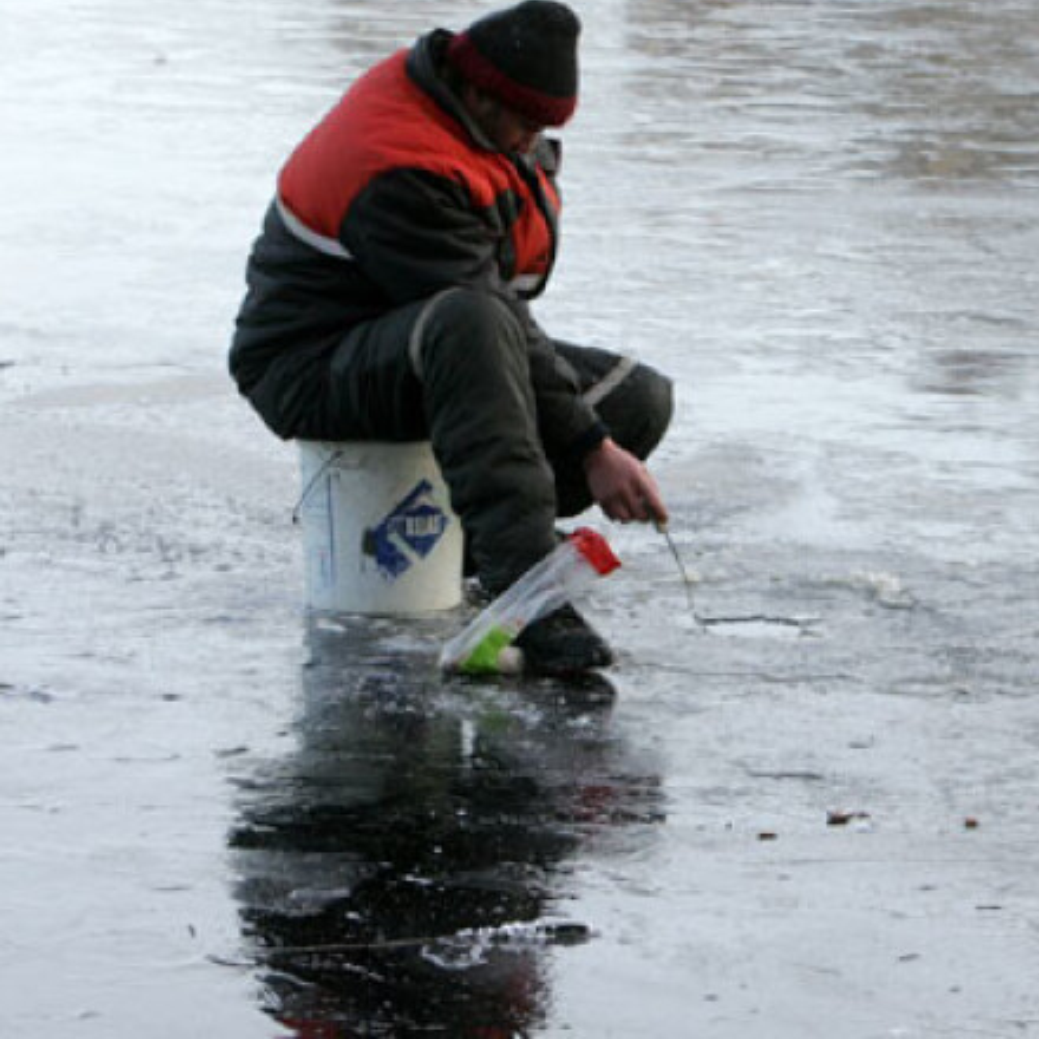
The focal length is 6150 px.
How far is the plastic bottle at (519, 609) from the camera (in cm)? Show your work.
Edge pixels: (459, 673), (605, 537)
True size ~ 37.0 cm
Size in the image = sqrt((605 - 459)**2 + (673 - 537)**2) = 200 px
Distance from the camera = focal length * true size / size in the image = 6150 * 37.0 / 200 = 1137.8 cm
